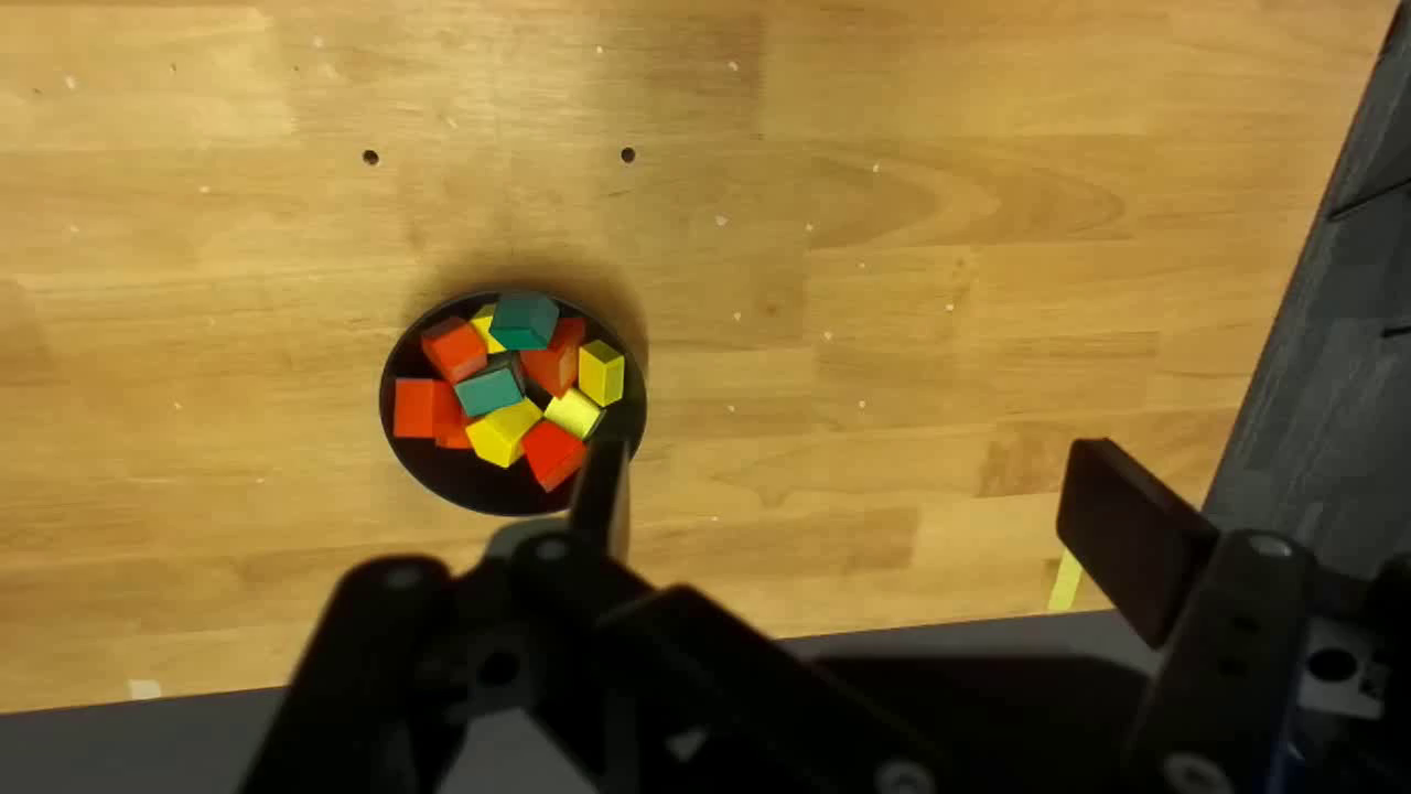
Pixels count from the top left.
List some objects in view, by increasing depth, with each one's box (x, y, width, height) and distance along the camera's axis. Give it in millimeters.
1. green block: [489, 292, 70, 59], 525 mm
2. red block: [421, 318, 66, 66], 531 mm
3. yellow block: [579, 341, 46, 66], 542 mm
4. red block: [392, 378, 46, 60], 545 mm
5. red block: [520, 318, 66, 79], 545 mm
6. green block: [454, 356, 70, 60], 547 mm
7. yellow block: [466, 399, 76, 69], 559 mm
8. yellow block: [543, 388, 61, 52], 563 mm
9. red block: [432, 380, 39, 69], 564 mm
10. red block: [521, 421, 65, 71], 567 mm
11. black bowl: [379, 290, 268, 226], 573 mm
12. yellow block: [1047, 548, 37, 64], 760 mm

